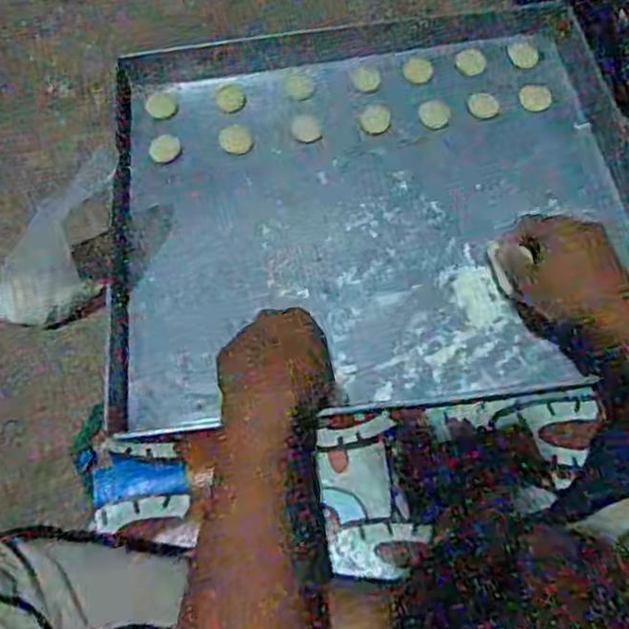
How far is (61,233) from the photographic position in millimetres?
652

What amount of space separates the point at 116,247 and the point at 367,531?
1.137 feet

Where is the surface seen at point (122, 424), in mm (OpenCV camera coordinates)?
(-166, 92, 598)

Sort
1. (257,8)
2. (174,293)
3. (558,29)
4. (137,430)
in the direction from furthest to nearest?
(257,8) → (558,29) → (174,293) → (137,430)

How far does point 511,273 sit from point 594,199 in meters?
0.123

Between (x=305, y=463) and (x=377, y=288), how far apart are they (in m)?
0.177

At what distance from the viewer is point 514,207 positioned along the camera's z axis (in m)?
0.684

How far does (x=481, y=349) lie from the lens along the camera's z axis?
63.3cm

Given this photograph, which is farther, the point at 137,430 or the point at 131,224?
the point at 131,224

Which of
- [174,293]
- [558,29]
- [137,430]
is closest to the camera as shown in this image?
[137,430]

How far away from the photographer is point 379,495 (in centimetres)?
58.9

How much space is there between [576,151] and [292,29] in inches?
14.38

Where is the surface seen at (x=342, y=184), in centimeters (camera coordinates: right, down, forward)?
(3.0, -13.6, 70.0)

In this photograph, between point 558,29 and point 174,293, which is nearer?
point 174,293

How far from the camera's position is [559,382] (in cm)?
61.6

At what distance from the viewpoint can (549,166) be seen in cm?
69.4

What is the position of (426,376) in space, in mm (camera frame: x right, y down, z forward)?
(98, 53, 623)

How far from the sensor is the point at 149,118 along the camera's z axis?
2.354 feet

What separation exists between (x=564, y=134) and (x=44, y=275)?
0.547 meters

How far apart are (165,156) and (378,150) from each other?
0.231 meters

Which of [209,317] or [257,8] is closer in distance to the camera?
[209,317]

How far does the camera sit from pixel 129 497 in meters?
0.594

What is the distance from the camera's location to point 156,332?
0.636 meters
